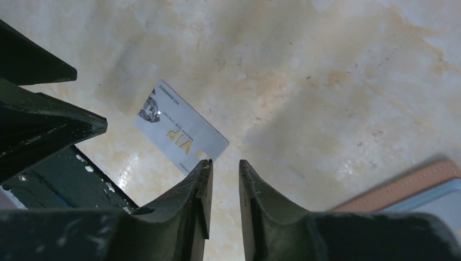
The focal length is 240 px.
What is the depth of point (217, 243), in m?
0.220
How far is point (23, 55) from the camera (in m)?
0.165
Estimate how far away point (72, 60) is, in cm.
23.9
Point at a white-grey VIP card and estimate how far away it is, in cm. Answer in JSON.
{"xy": [172, 124], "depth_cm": 21.4}
